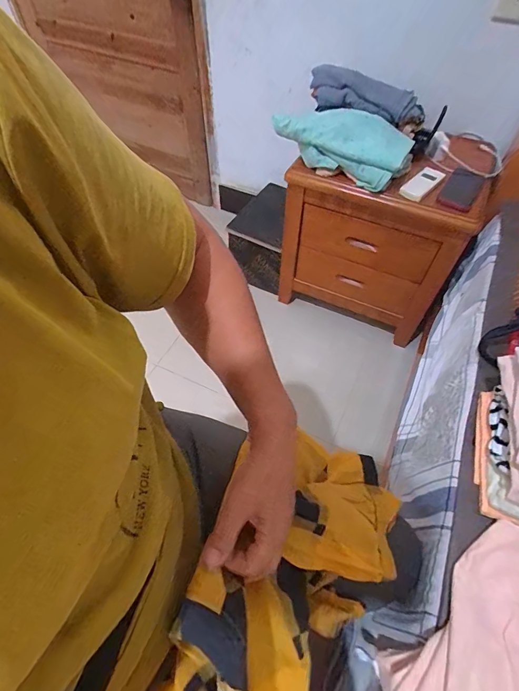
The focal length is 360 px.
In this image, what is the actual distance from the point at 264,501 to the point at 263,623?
4.85 inches

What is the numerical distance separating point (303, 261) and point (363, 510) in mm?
865

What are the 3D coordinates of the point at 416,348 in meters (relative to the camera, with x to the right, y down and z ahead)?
(0.512, 0.011, 1.169)

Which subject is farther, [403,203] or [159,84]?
[159,84]

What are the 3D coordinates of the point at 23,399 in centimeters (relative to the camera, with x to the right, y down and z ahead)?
(-10.3, 2.3, 15.6)

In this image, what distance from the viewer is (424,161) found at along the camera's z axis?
93.6 centimetres

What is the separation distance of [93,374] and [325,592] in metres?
0.416

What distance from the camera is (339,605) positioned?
432 mm

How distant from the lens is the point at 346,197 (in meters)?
0.917

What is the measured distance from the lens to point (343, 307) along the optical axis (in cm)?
120.8

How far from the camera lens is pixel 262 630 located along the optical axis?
32.4 cm

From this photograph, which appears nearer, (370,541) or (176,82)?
(370,541)

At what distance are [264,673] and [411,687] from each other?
0.165m

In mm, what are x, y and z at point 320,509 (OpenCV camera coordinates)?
(67, 179, 392)

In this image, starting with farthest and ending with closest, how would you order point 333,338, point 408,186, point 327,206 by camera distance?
point 333,338
point 327,206
point 408,186

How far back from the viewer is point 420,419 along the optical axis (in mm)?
726

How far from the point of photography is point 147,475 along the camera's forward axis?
26.8cm

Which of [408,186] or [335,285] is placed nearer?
[408,186]

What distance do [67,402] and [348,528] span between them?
1.135ft

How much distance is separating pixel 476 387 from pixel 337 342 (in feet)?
2.237

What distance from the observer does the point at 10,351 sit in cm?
15.2

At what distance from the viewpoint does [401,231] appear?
0.899 meters

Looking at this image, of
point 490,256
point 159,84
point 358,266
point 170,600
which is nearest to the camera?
point 170,600
